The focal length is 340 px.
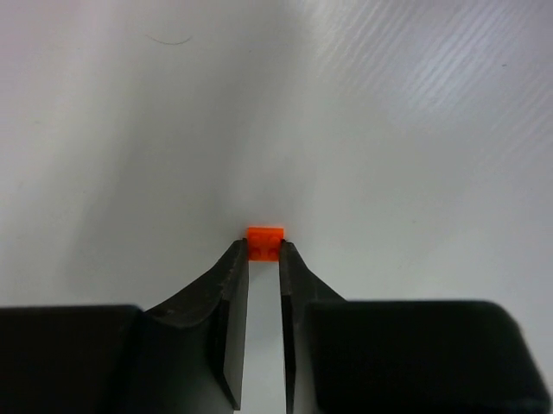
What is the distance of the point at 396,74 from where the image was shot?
0.395 ft

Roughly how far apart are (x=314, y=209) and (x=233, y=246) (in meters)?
0.038

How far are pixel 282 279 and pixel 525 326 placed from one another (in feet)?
0.559

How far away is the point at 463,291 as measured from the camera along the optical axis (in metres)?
0.173

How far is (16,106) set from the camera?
0.384ft

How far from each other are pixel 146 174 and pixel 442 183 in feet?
0.399

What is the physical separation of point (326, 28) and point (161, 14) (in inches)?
2.11

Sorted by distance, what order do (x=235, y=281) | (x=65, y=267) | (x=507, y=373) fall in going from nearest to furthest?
(x=507, y=373) → (x=235, y=281) → (x=65, y=267)

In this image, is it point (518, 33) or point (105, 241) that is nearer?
point (518, 33)

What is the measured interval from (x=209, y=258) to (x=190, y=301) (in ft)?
0.237

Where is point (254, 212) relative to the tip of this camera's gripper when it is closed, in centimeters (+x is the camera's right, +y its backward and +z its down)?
(-0.4, 0.6, -1.6)

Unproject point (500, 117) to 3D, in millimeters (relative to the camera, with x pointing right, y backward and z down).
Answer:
(86, -130, -35)

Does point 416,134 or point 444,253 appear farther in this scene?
point 444,253

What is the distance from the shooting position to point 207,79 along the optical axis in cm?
11.7

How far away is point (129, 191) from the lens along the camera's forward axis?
13.5 centimetres

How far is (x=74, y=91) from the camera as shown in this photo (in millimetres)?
116

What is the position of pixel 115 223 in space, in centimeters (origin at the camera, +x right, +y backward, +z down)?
(-6.9, -14.2, 0.7)

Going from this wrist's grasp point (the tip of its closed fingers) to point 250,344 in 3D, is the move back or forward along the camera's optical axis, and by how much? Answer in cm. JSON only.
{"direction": "forward", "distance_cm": 3.3}

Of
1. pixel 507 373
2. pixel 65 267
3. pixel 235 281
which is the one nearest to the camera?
pixel 507 373

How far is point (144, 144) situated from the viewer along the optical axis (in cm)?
12.7

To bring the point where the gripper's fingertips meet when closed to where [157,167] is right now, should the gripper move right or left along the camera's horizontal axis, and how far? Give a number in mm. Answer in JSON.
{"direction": "left", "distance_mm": 41}

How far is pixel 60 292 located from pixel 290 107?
0.445 ft

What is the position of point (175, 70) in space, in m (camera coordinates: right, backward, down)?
(-0.036, -0.115, -0.047)

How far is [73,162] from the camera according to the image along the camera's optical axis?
0.128m

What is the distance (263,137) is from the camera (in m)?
0.128

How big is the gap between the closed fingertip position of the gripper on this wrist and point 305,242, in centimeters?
1.9
